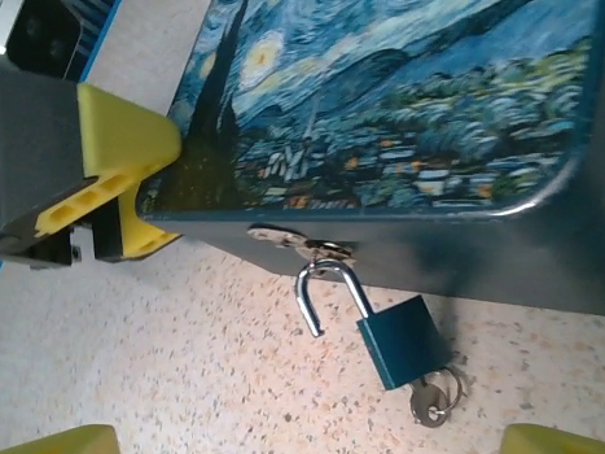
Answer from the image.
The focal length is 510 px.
Would the key located at (437,397) mostly fit inside a crop of the image's right half? yes
Suppose you trimmed away the left half of the picture. Would most of the key located at (437,397) remain? yes
